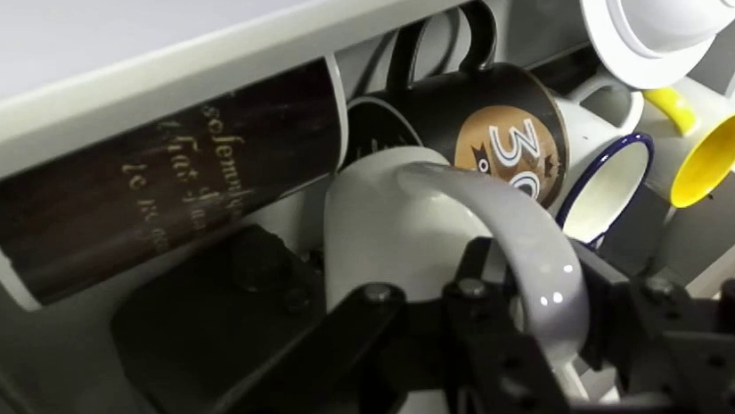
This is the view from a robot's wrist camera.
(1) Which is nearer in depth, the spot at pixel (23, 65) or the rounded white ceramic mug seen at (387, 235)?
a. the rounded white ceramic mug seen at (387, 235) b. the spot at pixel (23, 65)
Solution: b
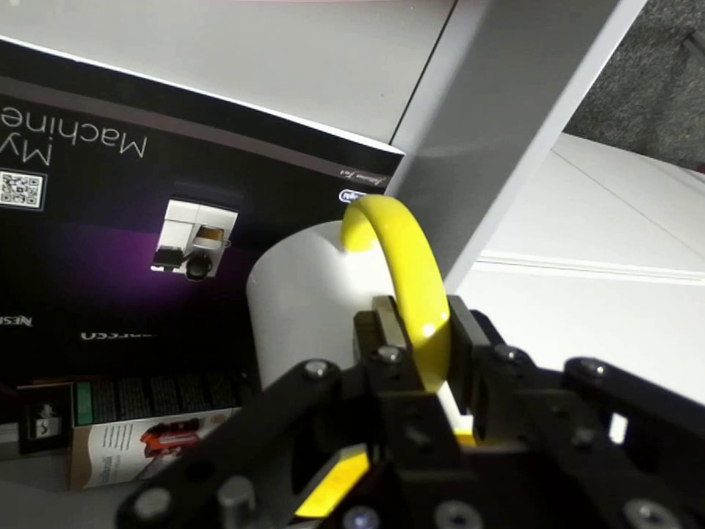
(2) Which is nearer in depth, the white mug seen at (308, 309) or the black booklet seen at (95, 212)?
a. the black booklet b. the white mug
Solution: b
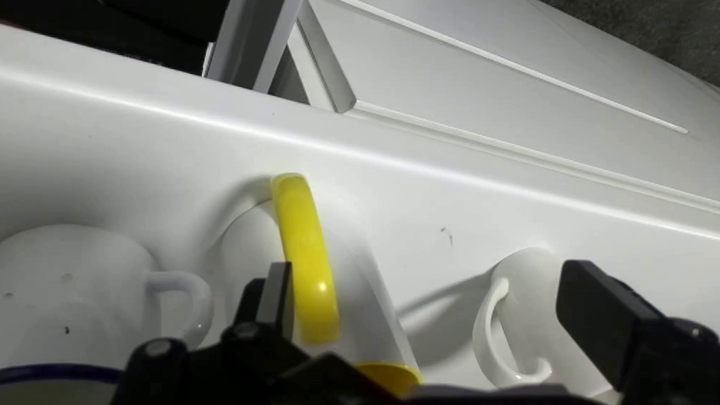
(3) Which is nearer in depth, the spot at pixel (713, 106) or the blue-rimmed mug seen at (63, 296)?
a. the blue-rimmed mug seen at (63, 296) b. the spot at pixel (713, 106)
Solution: a
